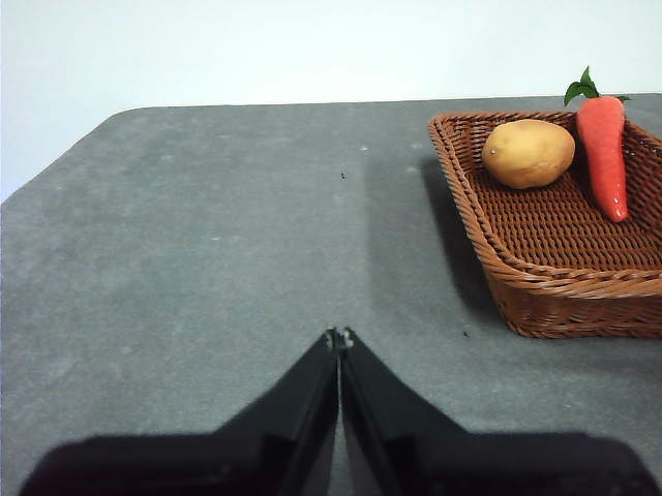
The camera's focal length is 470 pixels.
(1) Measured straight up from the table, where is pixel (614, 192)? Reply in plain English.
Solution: Its height is 3.3 centimeters.
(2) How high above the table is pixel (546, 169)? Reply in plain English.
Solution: Its height is 4.1 centimeters.
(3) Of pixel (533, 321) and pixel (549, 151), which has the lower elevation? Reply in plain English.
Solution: Pixel (533, 321) is lower.
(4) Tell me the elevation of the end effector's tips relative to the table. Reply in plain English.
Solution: The tips are 11.7 centimeters up.
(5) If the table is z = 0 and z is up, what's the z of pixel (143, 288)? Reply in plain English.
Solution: It's 0.0 centimeters up.
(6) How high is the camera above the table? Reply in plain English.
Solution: It's 21.2 centimeters up.
